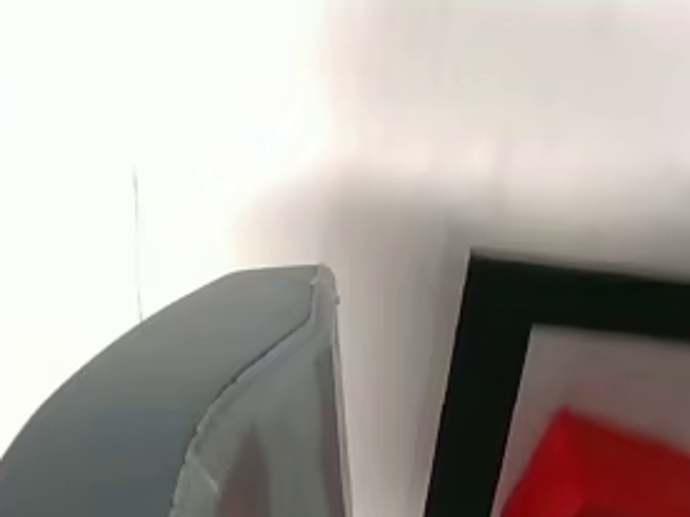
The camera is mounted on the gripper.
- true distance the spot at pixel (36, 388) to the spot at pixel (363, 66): 12 cm
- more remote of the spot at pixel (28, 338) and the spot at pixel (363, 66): The spot at pixel (28, 338)
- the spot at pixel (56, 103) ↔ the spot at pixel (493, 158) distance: 10 cm
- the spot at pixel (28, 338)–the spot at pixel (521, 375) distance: 13 cm
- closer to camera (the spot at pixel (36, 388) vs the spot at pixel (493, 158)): The spot at pixel (493, 158)
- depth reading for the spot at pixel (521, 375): 24 cm
